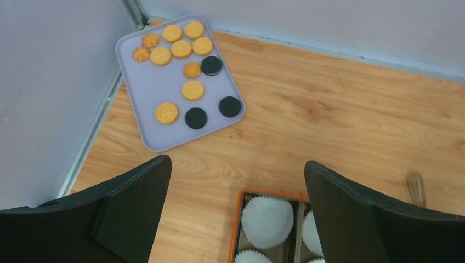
Query: Measure the sideways offset of the tray @ (x=156, y=81) from the jaws. (Unit: inches)
Result: 7.3 in to the left
Query: Measure the gap from the fingertips to the golden cookie @ (x=166, y=112). (Unit: inches)
Result: Approx. 14.8 in
Query: Question for the scene: gripper goes 20 in ahead in its facing direction — is the tray @ (x=156, y=81) still beyond it? Return a boolean.
Result: False
